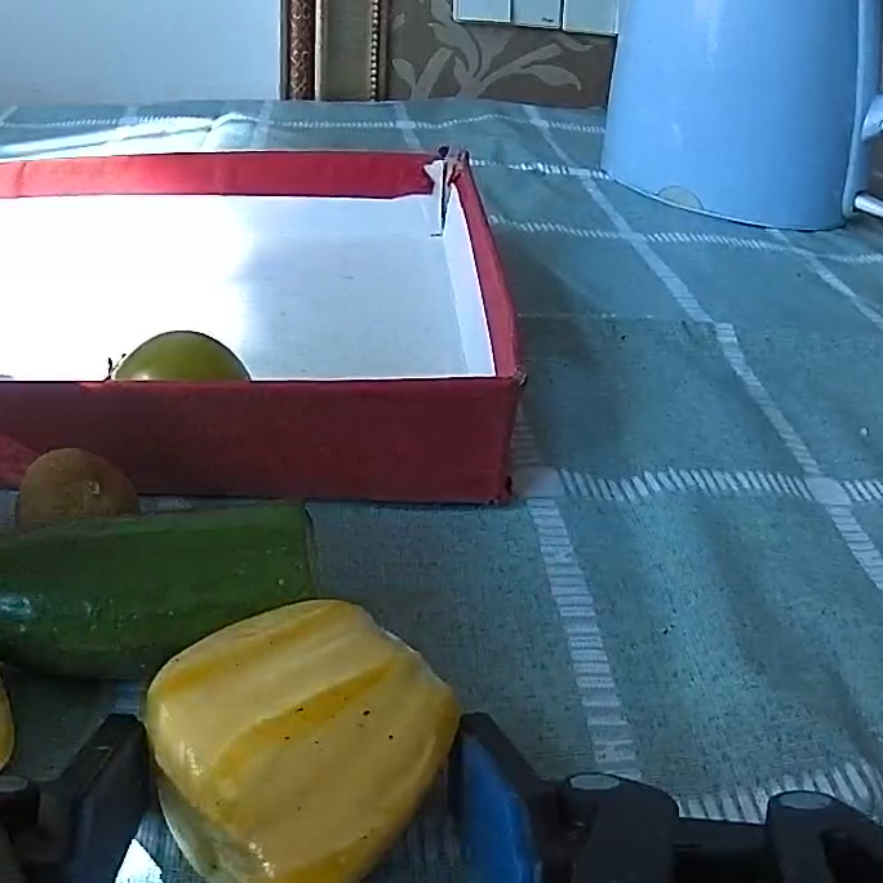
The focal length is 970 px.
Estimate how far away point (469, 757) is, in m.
0.125
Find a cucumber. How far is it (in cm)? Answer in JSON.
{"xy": [97, 597], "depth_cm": 17.3}
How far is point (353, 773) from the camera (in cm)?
12.6
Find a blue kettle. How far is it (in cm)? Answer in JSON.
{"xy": [749, 101], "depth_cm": 42.5}
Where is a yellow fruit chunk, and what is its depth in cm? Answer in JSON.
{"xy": [305, 731], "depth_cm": 12.7}
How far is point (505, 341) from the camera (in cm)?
23.9
